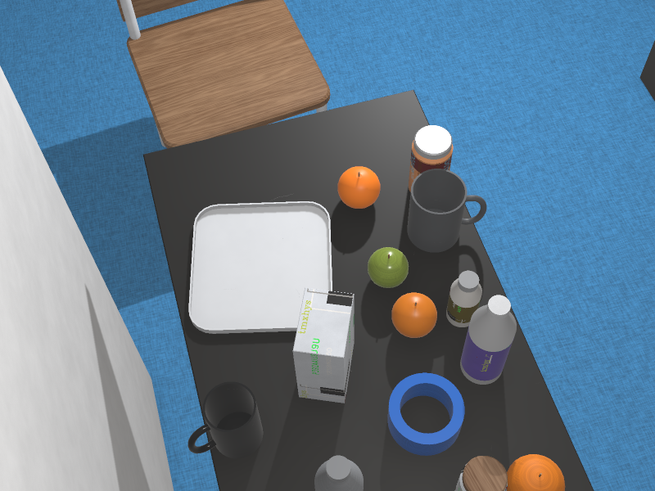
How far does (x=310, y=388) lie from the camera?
130.4 centimetres

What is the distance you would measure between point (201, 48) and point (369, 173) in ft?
3.40

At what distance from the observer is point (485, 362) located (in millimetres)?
1278

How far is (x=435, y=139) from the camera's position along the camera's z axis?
55.97 inches

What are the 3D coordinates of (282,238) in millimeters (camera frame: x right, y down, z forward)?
(-74, -12, 1485)

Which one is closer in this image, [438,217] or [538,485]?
[538,485]

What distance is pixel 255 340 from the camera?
54.82 inches

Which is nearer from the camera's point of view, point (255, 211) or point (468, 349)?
point (468, 349)

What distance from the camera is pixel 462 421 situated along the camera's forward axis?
126.5 centimetres

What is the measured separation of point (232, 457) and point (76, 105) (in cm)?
186.0

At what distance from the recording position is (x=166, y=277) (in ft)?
8.27

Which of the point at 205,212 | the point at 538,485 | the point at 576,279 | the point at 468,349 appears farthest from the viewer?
the point at 576,279

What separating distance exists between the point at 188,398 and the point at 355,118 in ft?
3.38

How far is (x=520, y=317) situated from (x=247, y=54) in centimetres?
100.9

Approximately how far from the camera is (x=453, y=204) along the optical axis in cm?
147.2

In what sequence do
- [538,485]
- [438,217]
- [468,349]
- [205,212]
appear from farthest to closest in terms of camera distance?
[205,212] → [438,217] → [468,349] → [538,485]

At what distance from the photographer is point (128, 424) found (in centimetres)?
171.4

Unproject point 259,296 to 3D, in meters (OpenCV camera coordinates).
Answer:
(-0.108, 0.082, 1.429)

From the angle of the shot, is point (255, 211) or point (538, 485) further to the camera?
point (255, 211)

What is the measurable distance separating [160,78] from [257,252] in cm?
98.6

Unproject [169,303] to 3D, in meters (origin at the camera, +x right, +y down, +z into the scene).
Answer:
(-0.437, 0.159, 2.476)

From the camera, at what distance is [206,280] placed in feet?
4.75

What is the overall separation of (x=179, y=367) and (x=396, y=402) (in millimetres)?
1201
